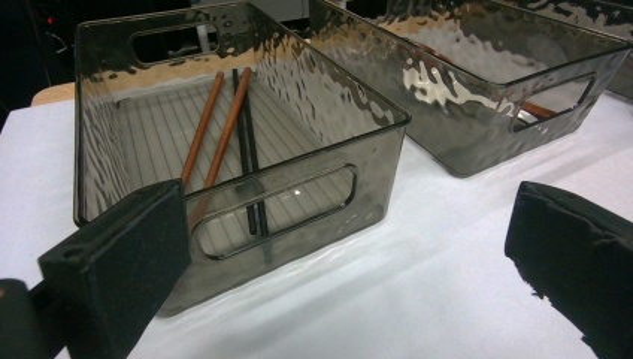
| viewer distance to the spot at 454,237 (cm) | 20.6 |
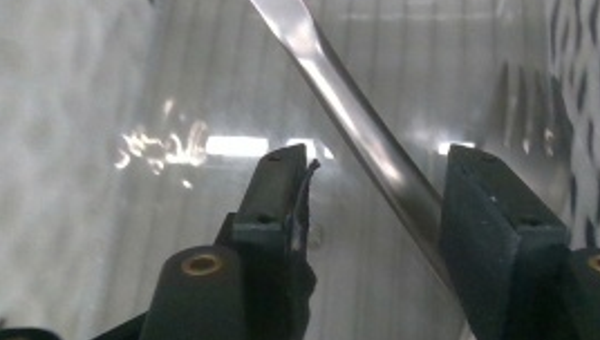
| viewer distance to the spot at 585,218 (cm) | 12.4 |
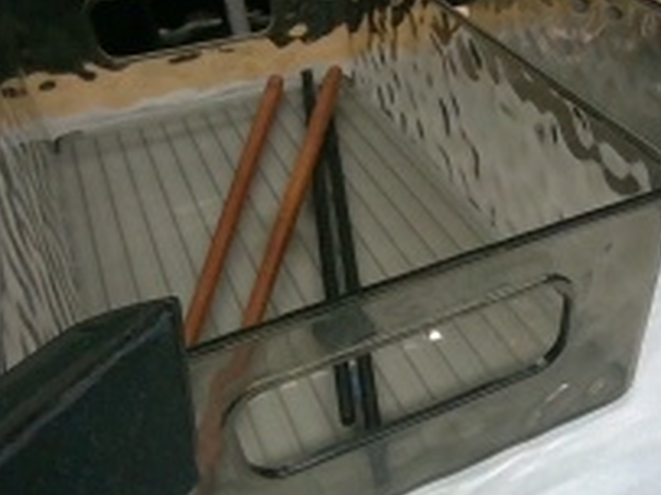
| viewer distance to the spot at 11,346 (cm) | 15.5 |
